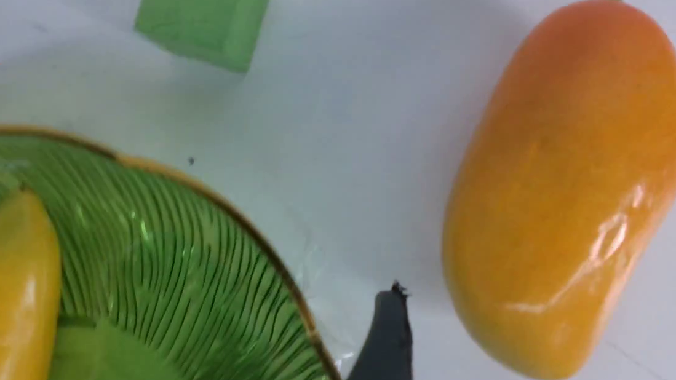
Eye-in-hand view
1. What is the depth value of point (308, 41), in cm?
22.7 cm.
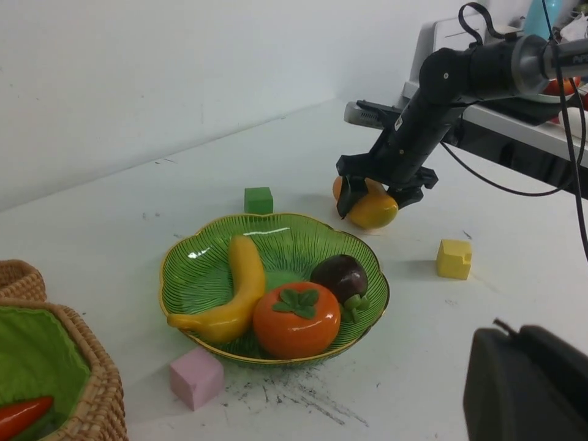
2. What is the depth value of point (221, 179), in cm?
83.7 cm.
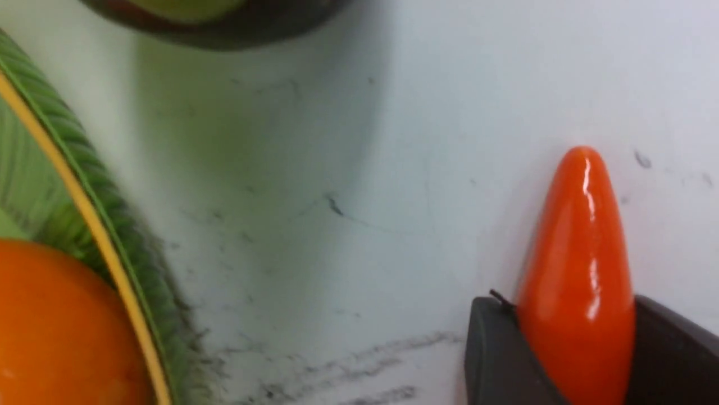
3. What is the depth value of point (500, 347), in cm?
9.1 cm.
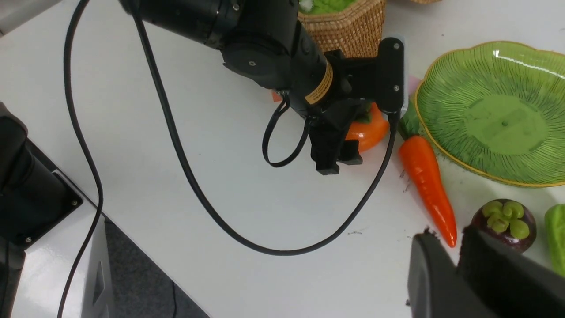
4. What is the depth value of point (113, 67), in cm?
72.7 cm.
